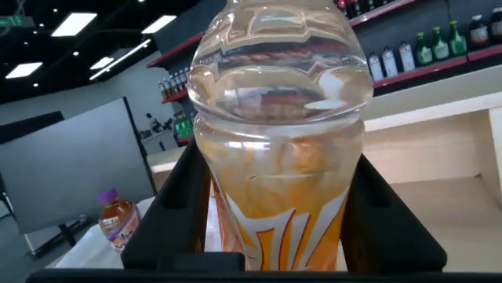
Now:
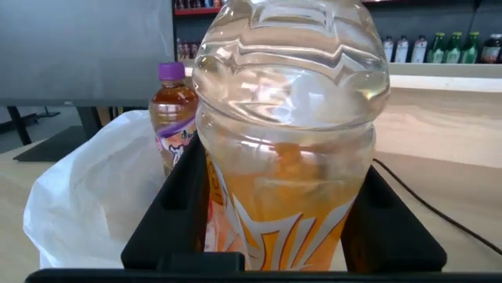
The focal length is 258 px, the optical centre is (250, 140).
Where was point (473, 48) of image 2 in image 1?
[458, 36]
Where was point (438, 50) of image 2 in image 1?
[424, 49]
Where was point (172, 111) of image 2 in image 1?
[110, 223]
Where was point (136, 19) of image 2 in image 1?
[115, 143]
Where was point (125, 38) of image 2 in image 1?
[112, 158]
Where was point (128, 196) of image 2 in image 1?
out of view
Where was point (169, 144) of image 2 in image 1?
[115, 245]
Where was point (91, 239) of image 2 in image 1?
out of view
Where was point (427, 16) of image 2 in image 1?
[402, 22]
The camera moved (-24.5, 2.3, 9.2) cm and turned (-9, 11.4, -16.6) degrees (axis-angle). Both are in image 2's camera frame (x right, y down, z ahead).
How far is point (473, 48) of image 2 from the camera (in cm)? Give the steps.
Match in image 1: (458, 36)
Lens distortion: small
With the camera's turn undone = (458, 36) rotated by (9, -11.4, 16.6) degrees = (417, 58)
Disparity in x = 417 − 473 = -56 px
Pixels from centre = 417 − 250 = 167 px
Depth = (focal length × move right − pixels from centre × move ahead) ÷ disparity = (258 × (-24.5) − 167 × 9.2) ÷ (-56) = (-6321 − 1536.4) ÷ (-56) = -7857.4 ÷ (-56) = 140.3 cm
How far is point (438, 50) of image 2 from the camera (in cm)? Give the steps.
Match in image 1: (424, 49)
Lens distortion: small
With the camera's turn undone = (424, 49) rotated by (9, -11.4, 16.6) degrees = (387, 59)
Disparity in x = 387 − 438 = -51 px
Pixels from centre = 387 − 250 = 137 px
Depth = (focal length × move right − pixels from centre × move ahead) ÷ disparity = (258 × (-24.5) − 137 × 9.2) ÷ (-51) = (-6321 − 1260.4) ÷ (-51) = -7581.4 ÷ (-51) = 148.7 cm
